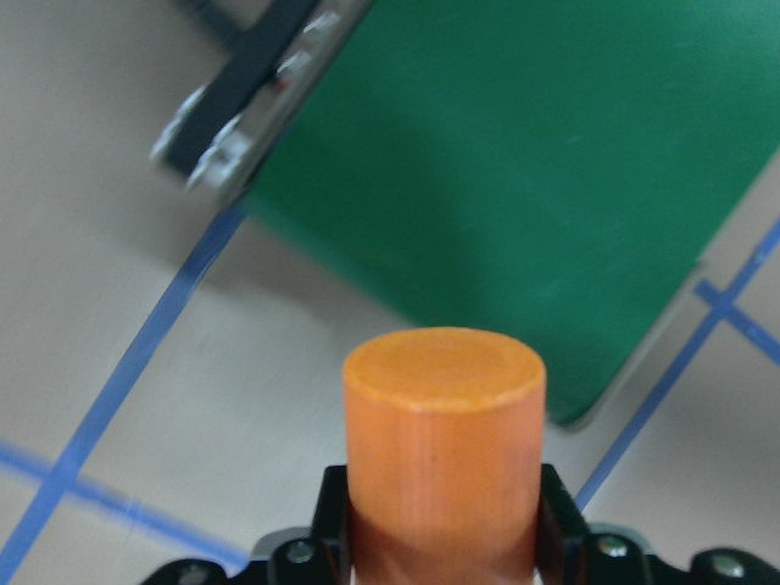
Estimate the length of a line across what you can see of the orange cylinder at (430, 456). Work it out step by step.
Physical span ≈ 4.4 cm
Edges: (347, 456), (540, 456)
Span in the image = 540 - 347 = 193 px
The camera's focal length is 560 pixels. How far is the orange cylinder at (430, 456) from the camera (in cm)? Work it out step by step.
Distance from the camera = focal length × physical span / span in the image = 560 × 4.4 / 193 = 12.8 cm
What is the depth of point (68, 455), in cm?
24.8
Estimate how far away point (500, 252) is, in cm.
20.0
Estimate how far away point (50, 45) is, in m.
0.22
